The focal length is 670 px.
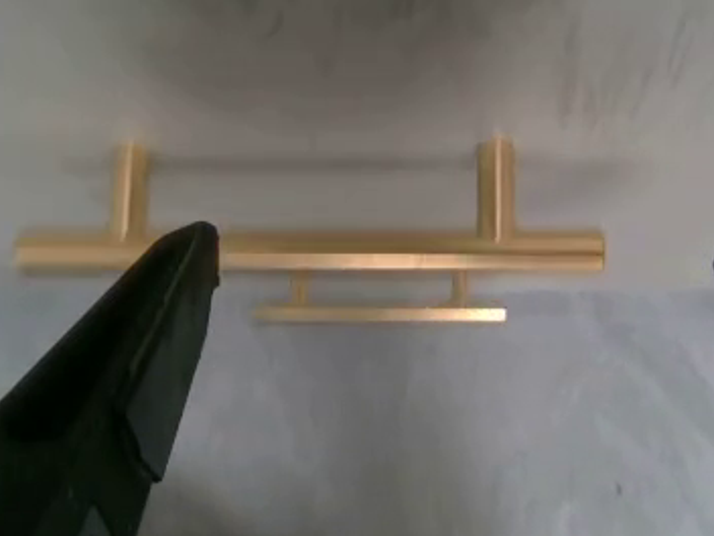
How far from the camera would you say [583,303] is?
55.7cm

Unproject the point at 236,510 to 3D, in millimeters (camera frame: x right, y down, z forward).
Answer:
(-102, 208, 574)

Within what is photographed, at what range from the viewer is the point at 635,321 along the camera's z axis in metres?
0.55

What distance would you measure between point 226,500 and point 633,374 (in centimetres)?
36.7

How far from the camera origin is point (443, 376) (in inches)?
22.17

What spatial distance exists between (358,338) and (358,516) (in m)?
0.15

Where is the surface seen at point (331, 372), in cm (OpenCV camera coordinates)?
(-2.1, 9.1, 57.8)

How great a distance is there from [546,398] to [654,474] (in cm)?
10.9

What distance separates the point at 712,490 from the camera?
52.2cm

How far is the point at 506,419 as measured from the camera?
55.1 centimetres

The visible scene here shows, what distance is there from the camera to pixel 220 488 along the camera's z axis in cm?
57.9

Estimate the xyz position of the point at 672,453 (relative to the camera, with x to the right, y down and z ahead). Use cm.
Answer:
(26.7, 15.8, 53.0)

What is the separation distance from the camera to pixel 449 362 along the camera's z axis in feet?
1.85

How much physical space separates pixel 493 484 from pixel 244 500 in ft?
0.70

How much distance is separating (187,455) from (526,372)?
30.4cm

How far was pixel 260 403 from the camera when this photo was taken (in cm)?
58.4

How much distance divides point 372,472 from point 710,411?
0.29m

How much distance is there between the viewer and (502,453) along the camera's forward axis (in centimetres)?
54.8
